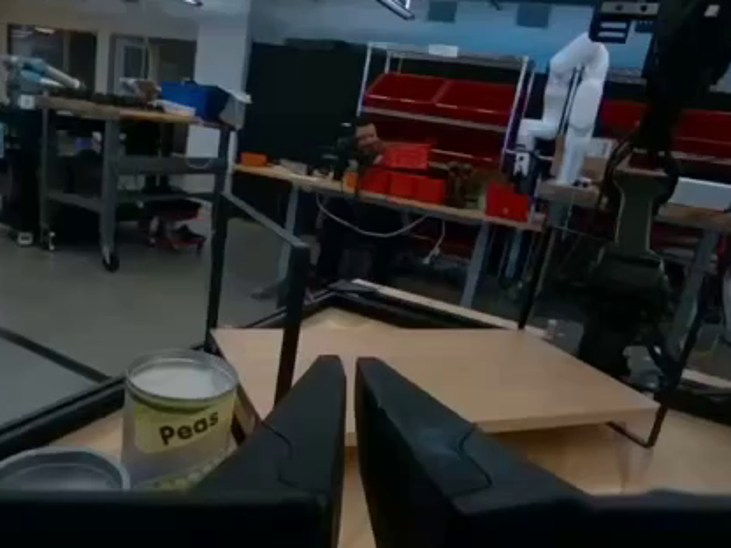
Estimate the distance between the camera and pixel <109, 209>. Reply in plain English. -> In camera coordinates, pixel <109, 209> has a depth of 11.6 feet.
Of pixel <146, 262> and pixel <464, 43>, which has the smaller depth? Reply in plain English. -> Weighing pixel <146, 262> against pixel <464, 43> for camera distance, the nearer is pixel <146, 262>.
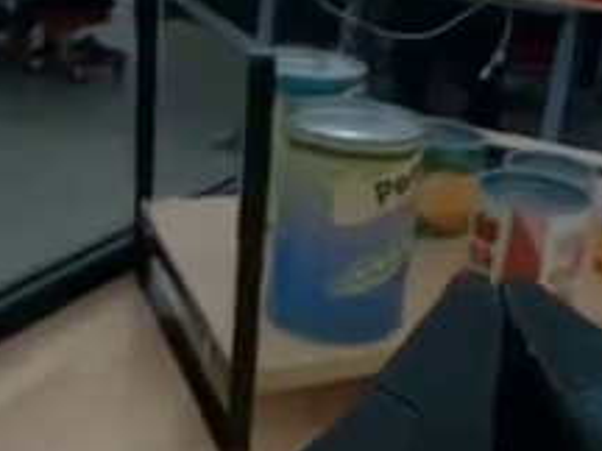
Estimate the distance between the camera and pixel <455, 299>. Reply in plain English. -> In camera coordinates, pixel <455, 299> has a depth of 0.3 feet.
Of pixel <6, 338> and pixel <229, 332>, which has the smaller depth? Reply in plain English. -> Weighing pixel <6, 338> against pixel <229, 332> for camera distance, the nearer is pixel <229, 332>.
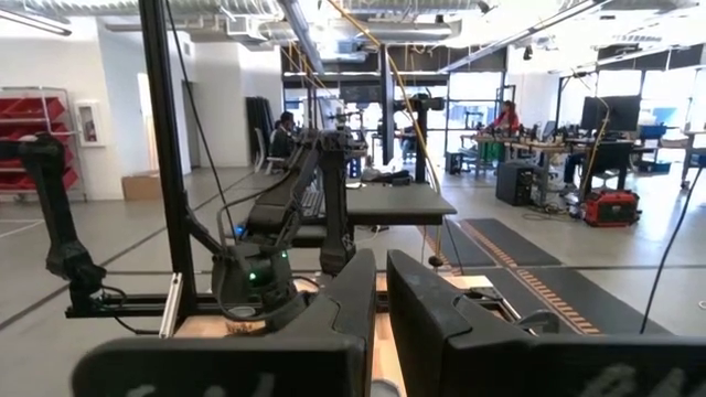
Estimate the distance between the camera and pixel <206, 114>. Reply in plain English. -> In camera coordinates, pixel <206, 114> has a depth of 18.9 feet.
Of pixel <632, 115> and pixel <423, 28>, which has the smaller depth? Reply in plain English. -> Weighing pixel <632, 115> against pixel <423, 28> for camera distance, the nearer is pixel <632, 115>.
